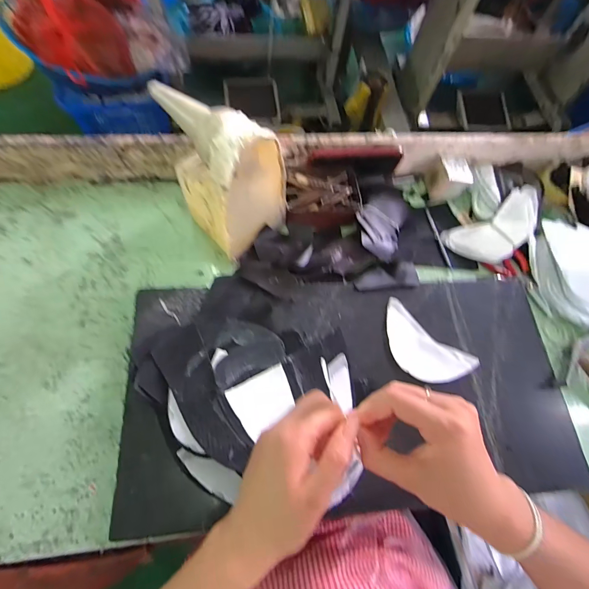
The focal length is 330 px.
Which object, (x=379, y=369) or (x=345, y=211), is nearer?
(x=379, y=369)

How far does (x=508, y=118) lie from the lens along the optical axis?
185.1cm

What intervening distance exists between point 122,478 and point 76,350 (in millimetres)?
182

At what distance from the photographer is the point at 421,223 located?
0.59 m

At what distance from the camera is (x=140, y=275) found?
1.667 ft

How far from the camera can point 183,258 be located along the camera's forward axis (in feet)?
1.73

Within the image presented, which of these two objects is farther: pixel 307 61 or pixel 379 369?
pixel 307 61

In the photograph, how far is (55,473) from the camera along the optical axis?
39.7 centimetres

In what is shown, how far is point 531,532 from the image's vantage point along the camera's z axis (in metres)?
0.24

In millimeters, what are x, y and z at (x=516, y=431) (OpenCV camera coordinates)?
(296, 183, 444)

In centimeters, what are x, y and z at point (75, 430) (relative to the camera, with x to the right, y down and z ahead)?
(-27.5, 17.2, 41.8)

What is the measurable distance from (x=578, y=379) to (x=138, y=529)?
62.8 cm

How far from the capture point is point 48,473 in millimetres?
396

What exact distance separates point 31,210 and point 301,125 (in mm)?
1415

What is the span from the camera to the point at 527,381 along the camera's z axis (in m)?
0.47

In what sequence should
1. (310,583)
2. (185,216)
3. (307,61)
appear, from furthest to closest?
(307,61) → (185,216) → (310,583)

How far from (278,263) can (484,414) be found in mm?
359

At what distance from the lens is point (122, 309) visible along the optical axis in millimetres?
485

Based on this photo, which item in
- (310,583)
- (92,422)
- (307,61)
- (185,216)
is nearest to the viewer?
(310,583)

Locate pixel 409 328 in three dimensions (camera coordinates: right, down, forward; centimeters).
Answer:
(16.8, 4.9, 48.5)

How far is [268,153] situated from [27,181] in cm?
43.7

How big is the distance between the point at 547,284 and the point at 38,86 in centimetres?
221.0
